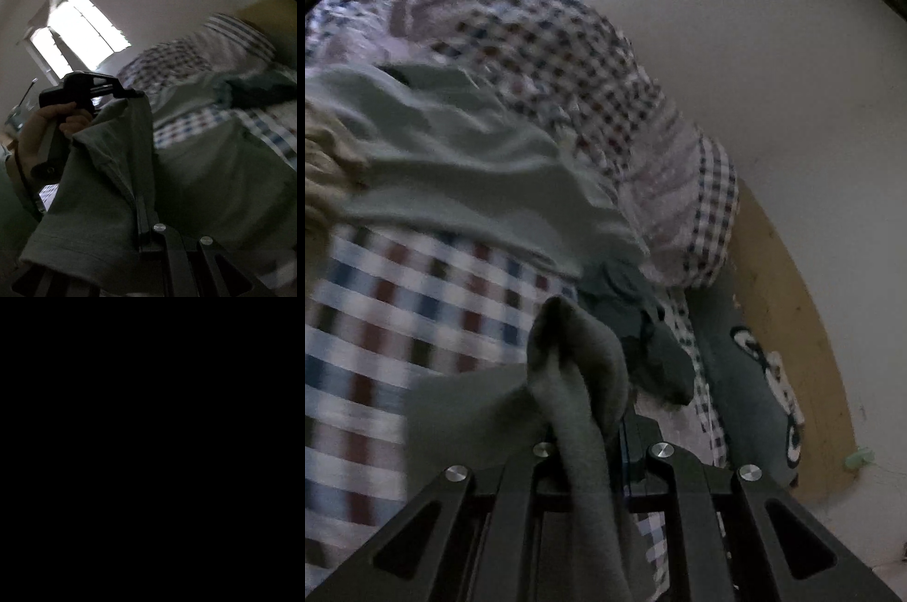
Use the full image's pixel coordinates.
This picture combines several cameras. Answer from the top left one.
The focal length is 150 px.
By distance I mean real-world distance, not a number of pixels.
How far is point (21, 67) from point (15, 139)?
956 mm

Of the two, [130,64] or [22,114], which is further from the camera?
[22,114]

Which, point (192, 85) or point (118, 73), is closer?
point (192, 85)

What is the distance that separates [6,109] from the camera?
4.791 feet

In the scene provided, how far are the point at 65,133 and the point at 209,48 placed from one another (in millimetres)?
891

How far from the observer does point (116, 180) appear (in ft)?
0.388

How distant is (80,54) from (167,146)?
141.4 cm

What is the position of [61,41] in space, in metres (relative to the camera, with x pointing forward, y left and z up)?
(1.054, 0.811, 1.100)

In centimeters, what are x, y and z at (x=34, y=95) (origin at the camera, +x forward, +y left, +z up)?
(136.0, 133.4, 67.0)

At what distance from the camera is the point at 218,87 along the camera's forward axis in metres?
0.449

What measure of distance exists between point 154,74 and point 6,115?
2.272 meters

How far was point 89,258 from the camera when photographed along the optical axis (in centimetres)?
5.5

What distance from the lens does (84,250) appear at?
2.31 inches

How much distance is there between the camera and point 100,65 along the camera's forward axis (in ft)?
4.293

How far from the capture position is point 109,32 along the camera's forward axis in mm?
1178

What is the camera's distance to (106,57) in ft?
4.319

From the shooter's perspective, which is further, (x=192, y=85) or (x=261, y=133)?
(x=192, y=85)
